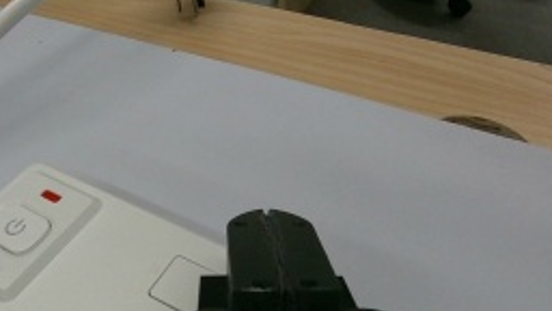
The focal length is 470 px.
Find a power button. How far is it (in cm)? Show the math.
Pixel: (18, 227)
Opposite edges: (5, 247), (27, 210)
Size in the image = √((27 - 5)² + (247 - 210)²) = 43 px
Physical size ≈ 1.2 cm
Depth = focal length × physical size / size in the image = 470 × 1.2 / 43 = 13.1 cm
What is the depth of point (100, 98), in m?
0.210
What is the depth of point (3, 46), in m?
0.242
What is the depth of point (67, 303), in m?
0.115
